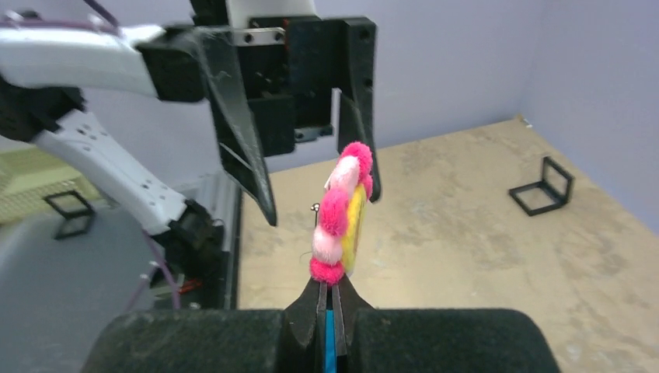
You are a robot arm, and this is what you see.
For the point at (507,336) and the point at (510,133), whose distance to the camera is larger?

point at (510,133)

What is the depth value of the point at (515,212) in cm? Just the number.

62.8

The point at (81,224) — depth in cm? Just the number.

76.9

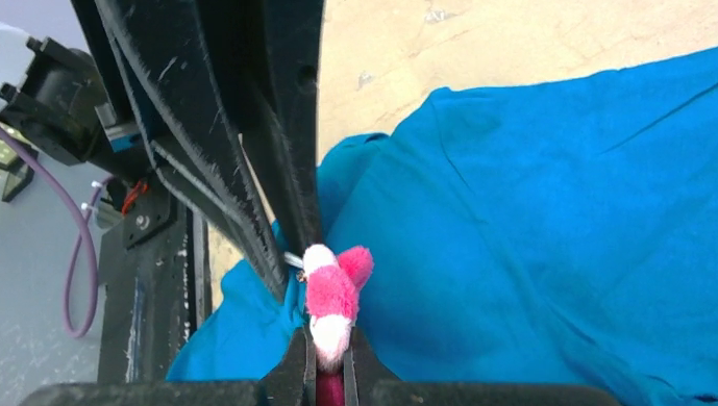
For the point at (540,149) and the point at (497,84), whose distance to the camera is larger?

point at (497,84)

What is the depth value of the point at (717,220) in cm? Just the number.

19.6

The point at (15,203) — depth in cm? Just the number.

67.7

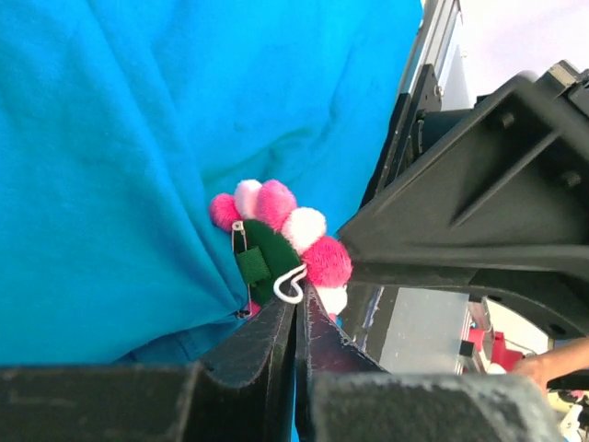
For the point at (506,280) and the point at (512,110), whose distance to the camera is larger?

point at (506,280)

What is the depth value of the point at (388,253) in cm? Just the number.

13.3

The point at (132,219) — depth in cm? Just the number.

16.1

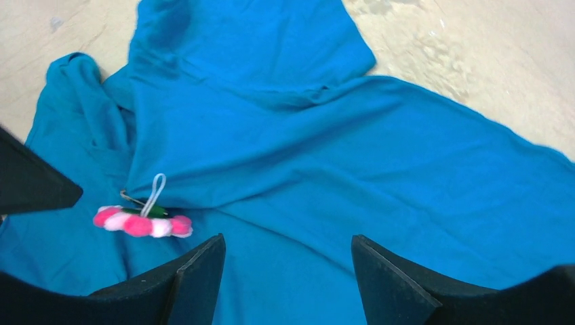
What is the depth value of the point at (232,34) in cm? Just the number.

28.7

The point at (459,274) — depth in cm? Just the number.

23.3

